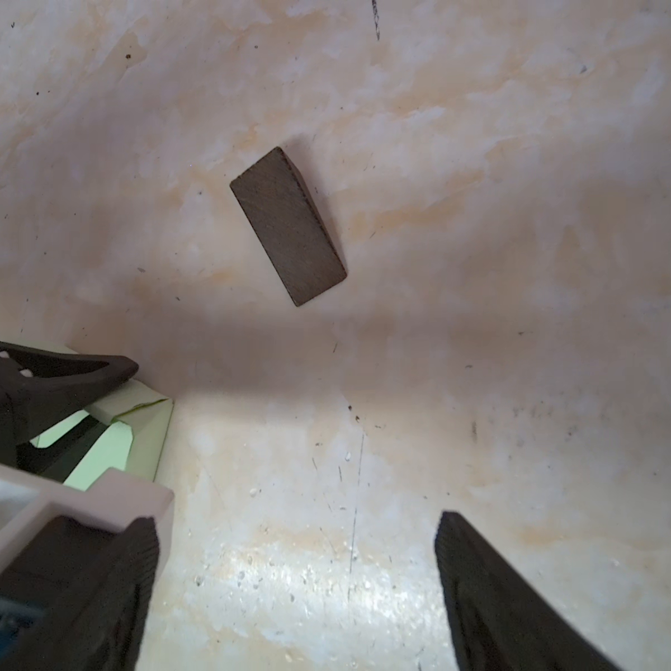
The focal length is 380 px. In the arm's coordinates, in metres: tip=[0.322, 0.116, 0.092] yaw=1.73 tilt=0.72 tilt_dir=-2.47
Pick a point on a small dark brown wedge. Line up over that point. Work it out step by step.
Small dark brown wedge: pixel (289, 227)
Going straight down, the gripper lands at: (361, 471)
Error right in the picture ≈ -0.027 m
Error up in the picture ≈ 0.106 m
Picture right, in the arm's axes = (cos(yaw), sin(yaw)) = (cos(1.73), sin(1.73)) = (-0.159, 0.987)
Picture up, in the arm's axes = (-sin(yaw), cos(yaw)) = (-0.987, -0.159)
Move = error right * picture right + error up * picture up = -0.027 * (-0.159, 0.987) + 0.106 * (-0.987, -0.159) = (-0.100, -0.044) m
Target = tip + move = (0.322, 0.116) + (-0.100, -0.044) = (0.222, 0.072) m
Distance to move = sqrt((-0.100)^2 + (-0.044)^2) = 0.109 m
Lined up before the move (within 0.02 m)? 0.109 >= 0.02, so no
